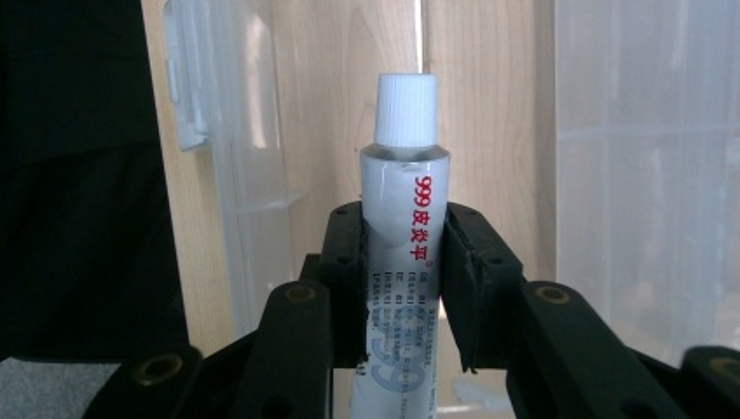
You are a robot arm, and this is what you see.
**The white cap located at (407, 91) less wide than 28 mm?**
yes

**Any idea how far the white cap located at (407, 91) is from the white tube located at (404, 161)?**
1.6 cm

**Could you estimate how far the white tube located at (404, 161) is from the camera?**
8.7 cm

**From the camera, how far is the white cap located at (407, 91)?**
8.8 cm

